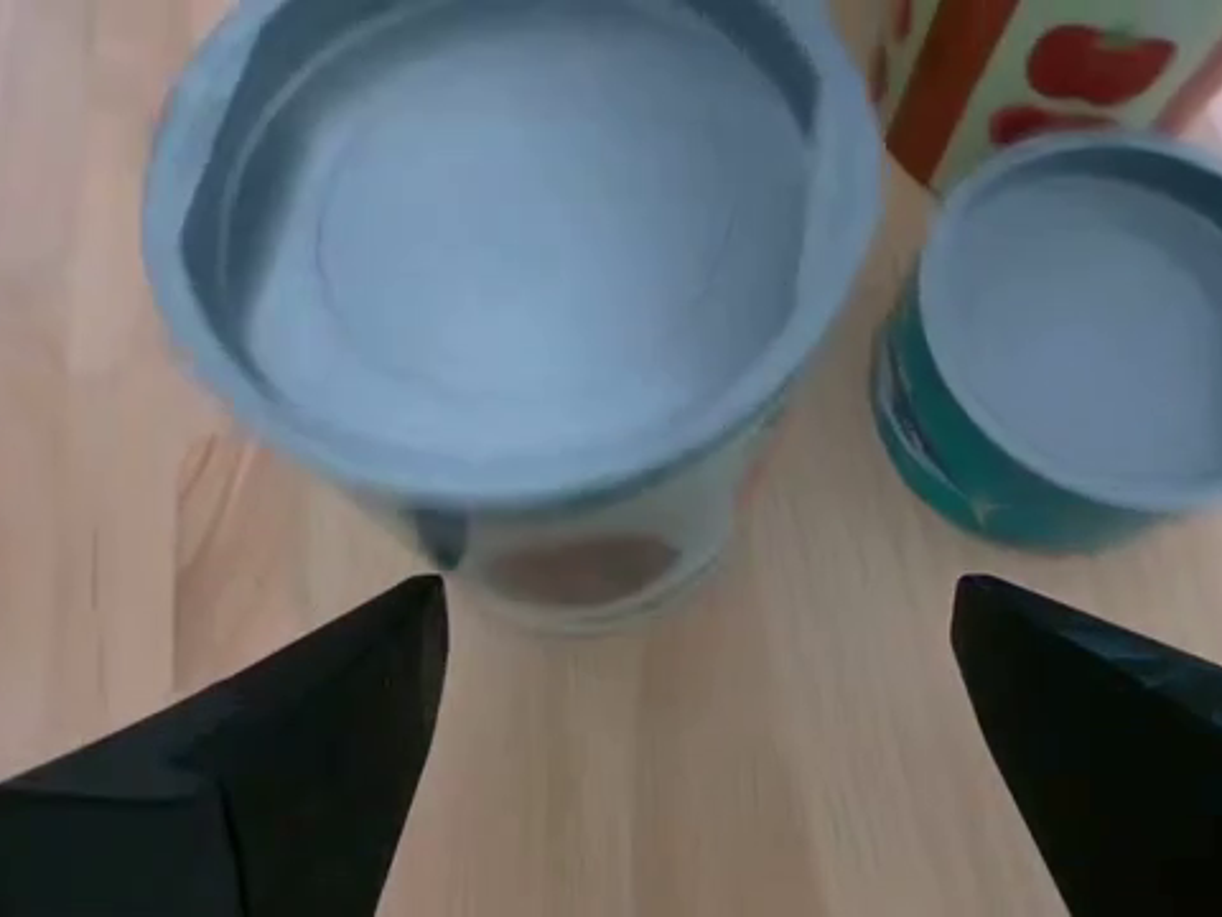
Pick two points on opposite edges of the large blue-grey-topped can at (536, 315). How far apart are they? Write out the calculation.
Physical size ≈ 5.7 cm
Edges: (164, 315), (836, 315)
Apparent size = 836 - 164 = 672 px
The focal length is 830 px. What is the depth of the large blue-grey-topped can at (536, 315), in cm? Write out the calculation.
Depth = focal length · physical size / apparent size = 830 · 5.7 / 672 = 7.0 cm
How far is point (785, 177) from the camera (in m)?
0.08
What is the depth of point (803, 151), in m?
0.08
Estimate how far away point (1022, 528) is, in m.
0.13
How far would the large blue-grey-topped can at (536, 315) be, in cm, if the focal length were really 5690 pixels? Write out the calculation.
Depth = focal length · physical size / apparent size = 5690 · 5.7 / 672 = 48.3 cm
